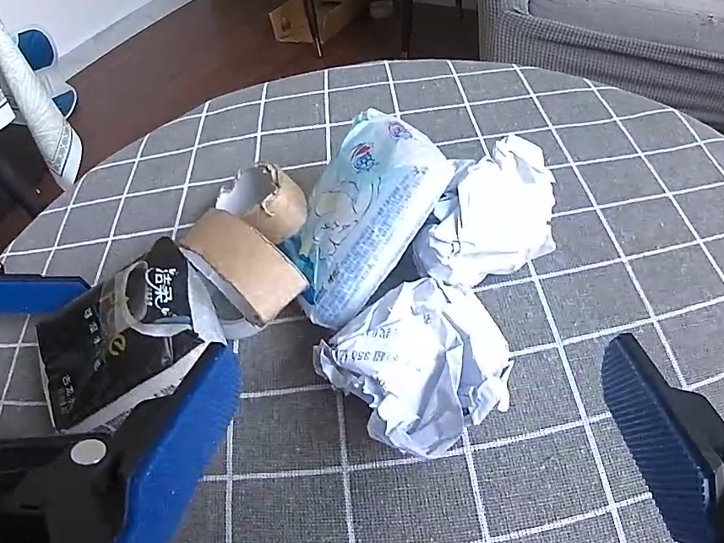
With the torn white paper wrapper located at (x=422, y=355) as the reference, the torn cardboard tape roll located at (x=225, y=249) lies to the left in the picture.
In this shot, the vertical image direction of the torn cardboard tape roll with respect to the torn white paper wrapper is up.
